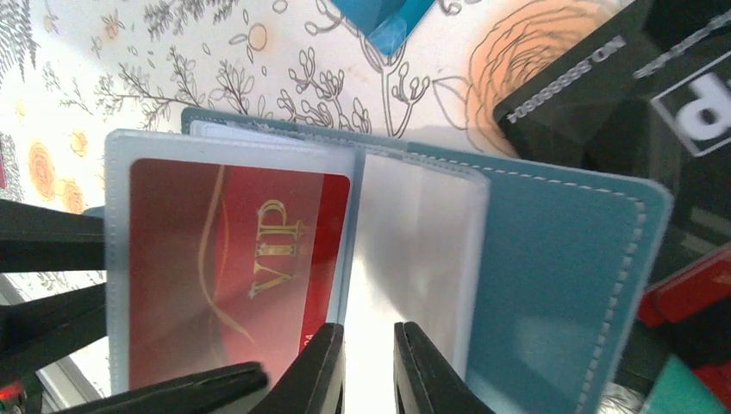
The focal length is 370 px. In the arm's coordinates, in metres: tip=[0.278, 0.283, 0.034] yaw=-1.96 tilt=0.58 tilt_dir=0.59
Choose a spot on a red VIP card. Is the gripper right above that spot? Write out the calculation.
Red VIP card: at (237, 226)
Going straight down, the gripper lands at: (403, 317)
Gap right in the picture ≈ -0.035 m
Gap up in the picture ≈ 0.029 m
Picture right, in the arm's axes = (cos(yaw), sin(yaw)) = (cos(-1.96), sin(-1.96)) = (-0.379, -0.925)
Picture up, in the arm's axes = (-sin(yaw), cos(yaw)) = (0.925, -0.379)
Move = gap right · picture right + gap up · picture up = -0.035 · (-0.379, -0.925) + 0.029 · (0.925, -0.379) = (0.040, 0.021) m
Target = tip + move = (0.278, 0.283) + (0.040, 0.021) = (0.318, 0.304) m
Distance to move = √(0.040² + 0.021²) = 0.045 m
Lined up (within 0.02 m)? 0.045 ≥ 0.02, so no
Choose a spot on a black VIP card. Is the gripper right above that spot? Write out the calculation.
Black VIP card: at (620, 111)
Going straight down, the gripper lands at: (403, 317)
Gap right in the picture ≈ 0.050 m
Gap up in the picture ≈ 0.056 m
Picture right, in the arm's axes = (cos(yaw), sin(yaw)) = (cos(-1.96), sin(-1.96)) = (-0.379, -0.925)
Picture up, in the arm's axes = (-sin(yaw), cos(yaw)) = (0.925, -0.379)
Move = gap right · picture right + gap up · picture up = 0.050 · (-0.379, -0.925) + 0.056 · (0.925, -0.379) = (0.033, -0.067) m
Target = tip + move = (0.278, 0.283) + (0.033, -0.067) = (0.311, 0.216) m
Distance to move = √(0.033² + (-0.067)²) = 0.075 m
Lined up (within 0.02 m)? 0.075 ≥ 0.02, so no
